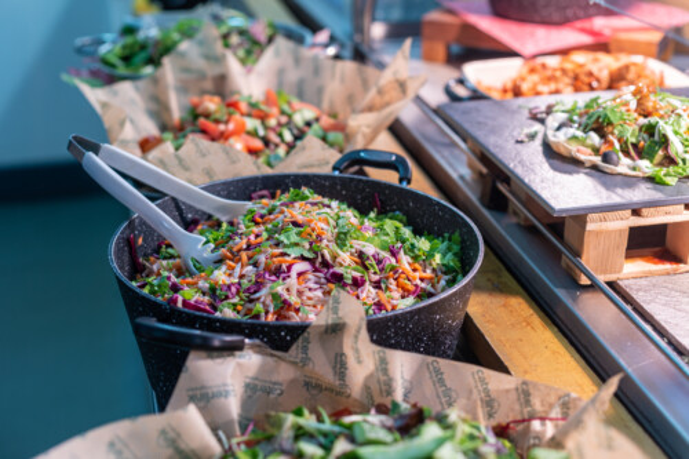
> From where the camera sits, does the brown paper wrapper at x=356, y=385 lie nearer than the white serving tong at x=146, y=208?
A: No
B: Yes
B
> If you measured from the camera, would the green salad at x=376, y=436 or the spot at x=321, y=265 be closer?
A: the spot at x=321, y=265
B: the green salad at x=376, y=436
B
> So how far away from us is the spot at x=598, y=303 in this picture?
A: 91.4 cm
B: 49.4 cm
A
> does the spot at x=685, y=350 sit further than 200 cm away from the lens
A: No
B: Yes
A
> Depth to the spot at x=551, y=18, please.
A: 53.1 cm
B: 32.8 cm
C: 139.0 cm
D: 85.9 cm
C
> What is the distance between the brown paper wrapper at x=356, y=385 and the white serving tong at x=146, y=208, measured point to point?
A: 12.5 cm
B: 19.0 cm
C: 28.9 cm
C
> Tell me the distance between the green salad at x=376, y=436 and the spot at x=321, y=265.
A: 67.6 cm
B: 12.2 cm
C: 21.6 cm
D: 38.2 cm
C
